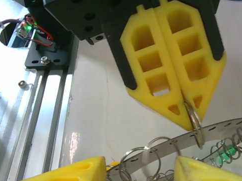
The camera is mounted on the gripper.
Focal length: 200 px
Measured sideways from the fingers, the position of the metal rail located at [48, 101] is 13 centimeters left.
For the fingertips to be even with the metal rail located at [48, 101], the arm must advance 18 centimeters.
